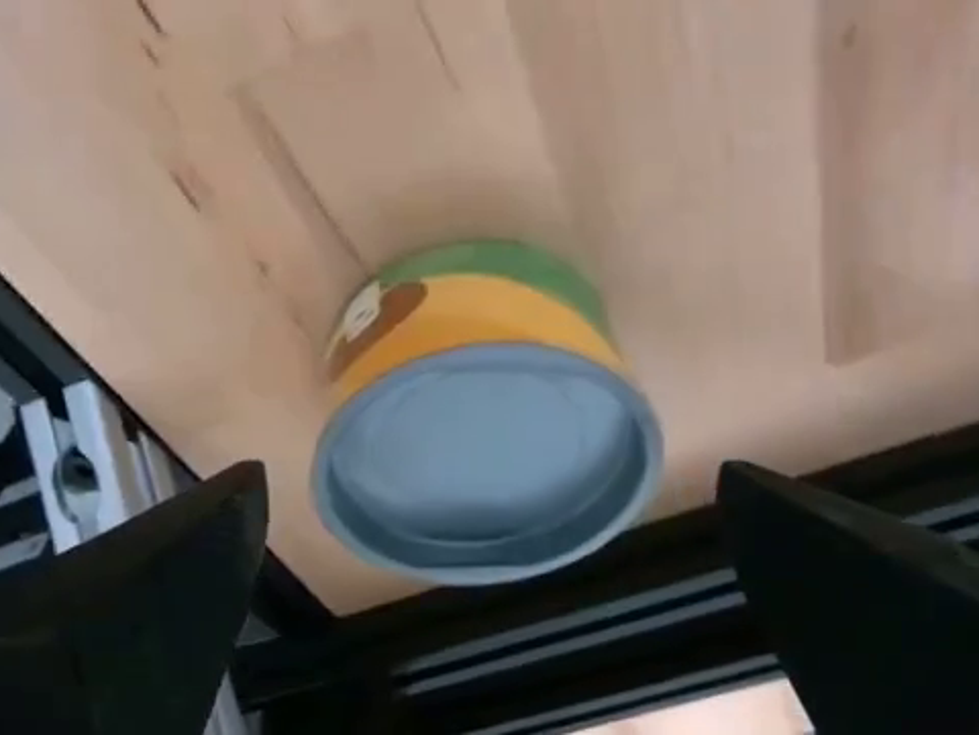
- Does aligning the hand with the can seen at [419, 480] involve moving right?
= No
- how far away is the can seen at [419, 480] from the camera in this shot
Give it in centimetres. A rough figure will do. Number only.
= 14
